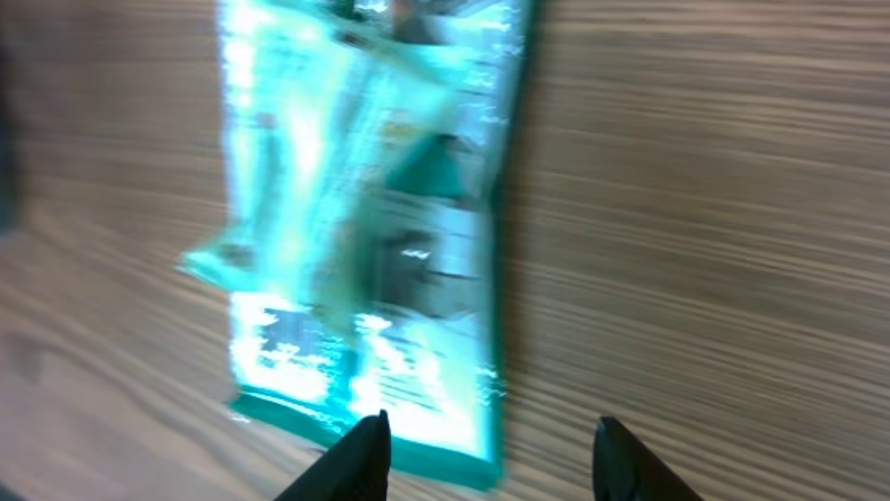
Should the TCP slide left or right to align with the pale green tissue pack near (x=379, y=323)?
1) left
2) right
1

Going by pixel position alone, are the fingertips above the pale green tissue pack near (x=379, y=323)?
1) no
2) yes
1

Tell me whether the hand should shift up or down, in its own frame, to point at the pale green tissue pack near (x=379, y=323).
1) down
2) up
1

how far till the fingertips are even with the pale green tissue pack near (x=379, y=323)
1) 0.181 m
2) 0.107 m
2

